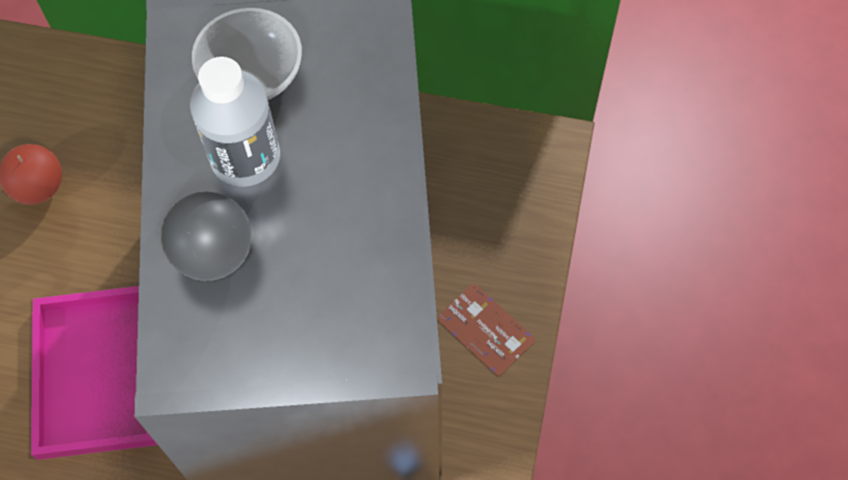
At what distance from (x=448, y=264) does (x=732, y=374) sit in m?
1.027

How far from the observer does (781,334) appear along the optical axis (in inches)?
83.33

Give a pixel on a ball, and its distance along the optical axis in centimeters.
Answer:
[206, 236], 85.6 centimeters

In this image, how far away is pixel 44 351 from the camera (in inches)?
46.64

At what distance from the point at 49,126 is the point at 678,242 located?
1.253 m

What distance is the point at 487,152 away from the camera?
1273 millimetres

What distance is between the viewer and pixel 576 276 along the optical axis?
2.167 metres

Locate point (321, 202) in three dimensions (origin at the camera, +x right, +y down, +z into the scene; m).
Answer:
(-0.080, -0.029, 0.936)

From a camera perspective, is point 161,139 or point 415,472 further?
point 415,472

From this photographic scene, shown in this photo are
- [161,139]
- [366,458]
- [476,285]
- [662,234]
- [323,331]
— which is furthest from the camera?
[662,234]

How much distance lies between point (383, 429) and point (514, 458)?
9.18 inches

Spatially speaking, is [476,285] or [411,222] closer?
[411,222]

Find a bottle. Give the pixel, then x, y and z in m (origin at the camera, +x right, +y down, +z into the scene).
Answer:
[234,123], at (-0.136, -0.083, 0.864)

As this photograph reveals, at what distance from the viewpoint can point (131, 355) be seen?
3.877ft

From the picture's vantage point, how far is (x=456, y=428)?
1150mm

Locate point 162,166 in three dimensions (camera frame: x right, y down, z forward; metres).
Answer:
(-0.206, -0.058, 0.951)

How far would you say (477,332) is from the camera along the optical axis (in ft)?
3.901

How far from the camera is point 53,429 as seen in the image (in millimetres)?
1152

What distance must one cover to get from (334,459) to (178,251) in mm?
256
